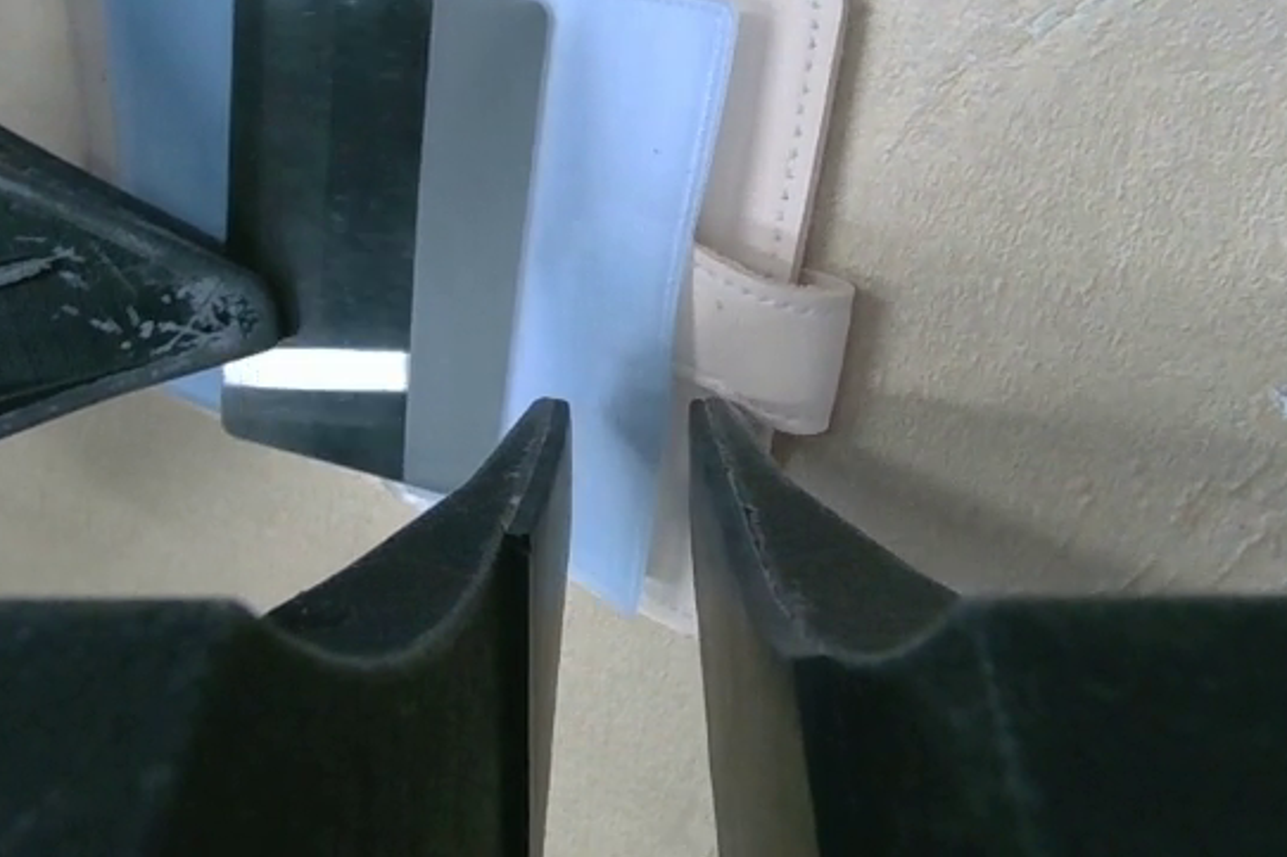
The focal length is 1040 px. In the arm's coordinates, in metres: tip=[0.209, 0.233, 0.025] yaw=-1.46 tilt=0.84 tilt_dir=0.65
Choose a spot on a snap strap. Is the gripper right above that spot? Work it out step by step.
Snap strap: pixel (765, 345)
Where the gripper would land: (661, 401)
Gap right in the picture ≈ 0.017 m
Gap up in the picture ≈ 0.011 m
Picture right, in the arm's axes = (cos(yaw), sin(yaw)) = (cos(-1.46), sin(-1.46)) = (0.111, -0.994)
Picture up, in the arm's axes = (-sin(yaw), cos(yaw)) = (0.994, 0.111)
Move = gap right · picture right + gap up · picture up = 0.017 · (0.111, -0.994) + 0.011 · (0.994, 0.111) = (0.013, -0.016) m
Target = tip + move = (0.209, 0.233) + (0.013, -0.016) = (0.222, 0.217) m
Distance to move = √(0.013² + (-0.016)²) = 0.021 m
Lined up (within 0.02 m)? 0.021 ≥ 0.02, so no
